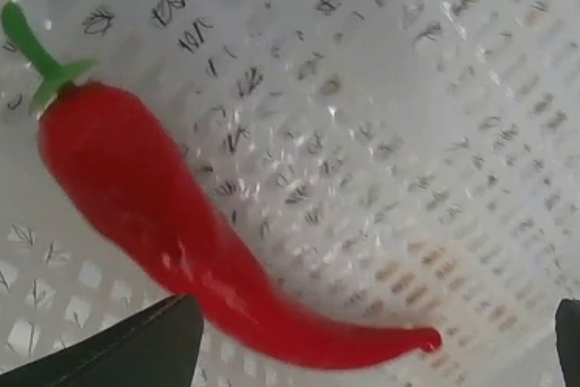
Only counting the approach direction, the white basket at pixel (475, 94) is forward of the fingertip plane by four inches.
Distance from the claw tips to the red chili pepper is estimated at three inches.
